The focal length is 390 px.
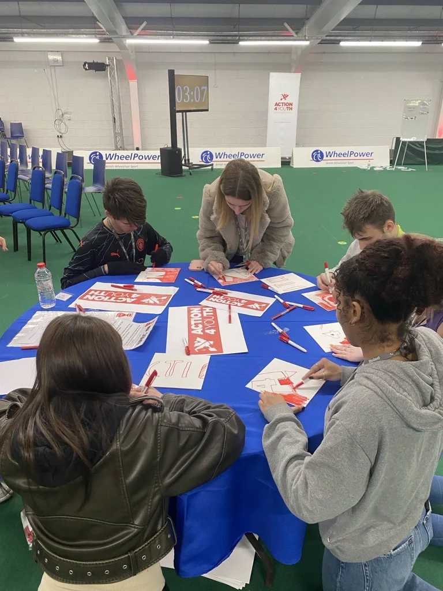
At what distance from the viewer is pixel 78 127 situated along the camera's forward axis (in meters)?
10.4

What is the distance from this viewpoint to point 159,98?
1024 centimetres

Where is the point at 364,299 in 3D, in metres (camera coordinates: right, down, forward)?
(0.30, 0.01, 0.82)

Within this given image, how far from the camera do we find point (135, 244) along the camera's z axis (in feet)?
7.47

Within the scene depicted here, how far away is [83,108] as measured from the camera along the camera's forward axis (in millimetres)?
10195

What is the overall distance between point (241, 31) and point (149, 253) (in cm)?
953

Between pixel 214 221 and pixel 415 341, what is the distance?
5.24 ft

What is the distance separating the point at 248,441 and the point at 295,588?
0.70 meters

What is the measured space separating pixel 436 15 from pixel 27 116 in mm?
10546

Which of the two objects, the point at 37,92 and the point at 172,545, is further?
the point at 37,92

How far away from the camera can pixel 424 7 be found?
911 cm

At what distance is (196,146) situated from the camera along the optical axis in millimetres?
10734

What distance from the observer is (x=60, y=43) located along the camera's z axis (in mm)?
9508

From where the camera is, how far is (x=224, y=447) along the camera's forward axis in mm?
905

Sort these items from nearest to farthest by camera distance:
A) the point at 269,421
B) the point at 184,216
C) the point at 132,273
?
the point at 269,421, the point at 132,273, the point at 184,216

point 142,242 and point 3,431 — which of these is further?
point 142,242

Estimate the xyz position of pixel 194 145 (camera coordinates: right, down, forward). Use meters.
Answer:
(-0.76, -4.18, 10.80)

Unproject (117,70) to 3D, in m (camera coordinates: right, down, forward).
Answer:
(-2.65, -5.75, 9.89)

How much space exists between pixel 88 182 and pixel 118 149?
3.51 m

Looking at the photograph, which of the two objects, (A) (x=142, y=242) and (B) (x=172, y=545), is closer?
(B) (x=172, y=545)

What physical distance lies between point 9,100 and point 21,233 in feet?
22.9

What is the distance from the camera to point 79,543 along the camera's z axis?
83 centimetres

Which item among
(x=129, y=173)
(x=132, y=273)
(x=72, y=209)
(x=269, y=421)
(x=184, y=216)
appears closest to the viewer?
(x=269, y=421)
